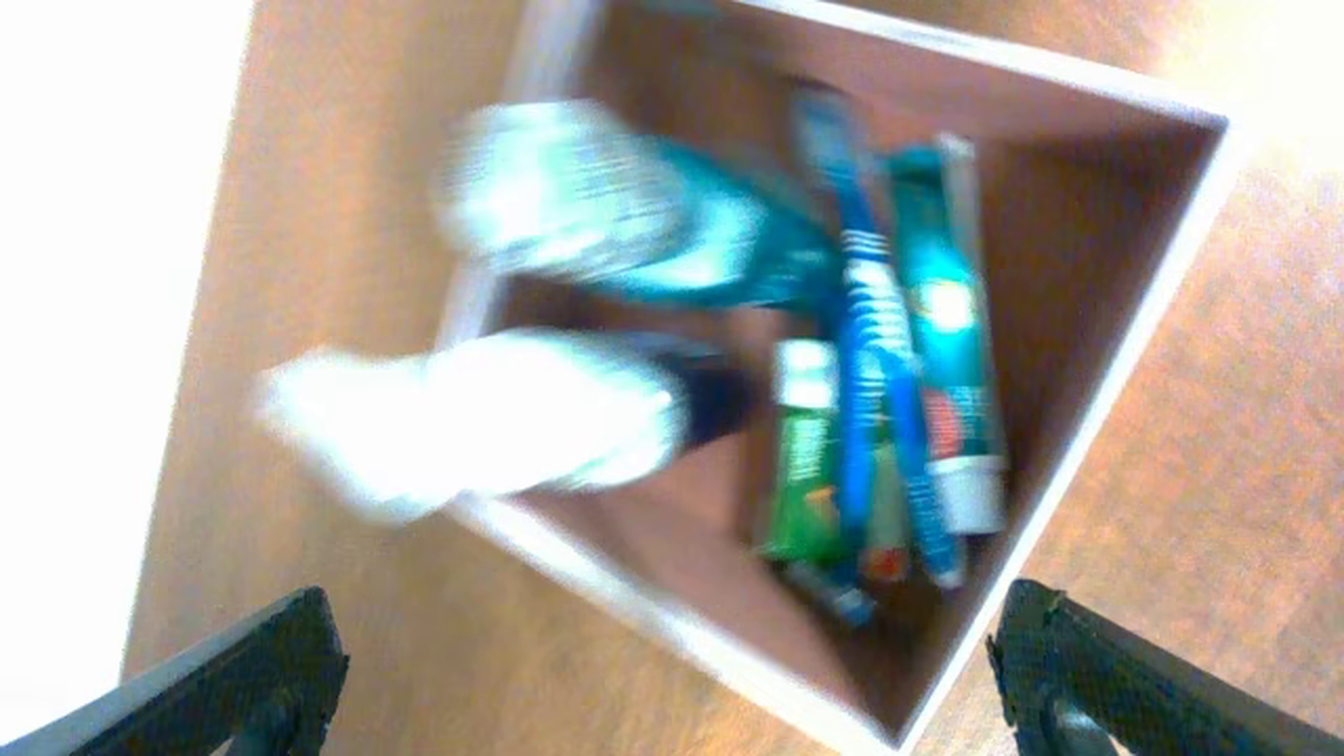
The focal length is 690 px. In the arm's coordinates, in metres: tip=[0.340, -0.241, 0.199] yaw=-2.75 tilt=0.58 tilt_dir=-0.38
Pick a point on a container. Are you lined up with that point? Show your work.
Container: pixel (1107, 158)
Where the gripper would land: (869, 449)
Error right in the image ≈ 0.073 m
Error up in the image ≈ 0.100 m
Image right, in the arm's axes = (cos(yaw), sin(yaw)) = (cos(-2.75), sin(-2.75)) = (-0.924, -0.382)
Image up, in the arm's axes = (-sin(yaw), cos(yaw)) = (0.382, -0.924)
Move = error right * image right + error up * image up = 0.073 * (-0.924, -0.382) + 0.100 * (0.382, -0.924) = (-0.029, -0.120) m
Target = tip + move = (0.340, -0.241) + (-0.029, -0.120) = (0.311, -0.361) m
Length of the move = sqrt((-0.029)^2 + (-0.120)^2) = 0.123 m
Lined up (within 0.02 m)? 0.123 >= 0.02, so no
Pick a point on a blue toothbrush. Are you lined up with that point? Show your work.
Blue toothbrush: pixel (874, 349)
Where the gripper would land: (869, 449)
Error right in the image ≈ 0.001 m
Error up in the image ≈ 0.035 m
Image right, in the arm's axes = (cos(yaw), sin(yaw)) = (cos(-2.75), sin(-2.75)) = (-0.924, -0.382)
Image up, in the arm's axes = (-sin(yaw), cos(yaw)) = (0.382, -0.924)
Move = error right * image right + error up * image up = 0.001 * (-0.924, -0.382) + 0.035 * (0.382, -0.924) = (0.012, -0.033) m
Target = tip + move = (0.340, -0.241) + (0.012, -0.033) = (0.352, -0.274) m
Length of the move = sqrt(0.012^2 + (-0.033)^2) = 0.035 m
Lined up (within 0.02 m)? 0.035 >= 0.02, so no
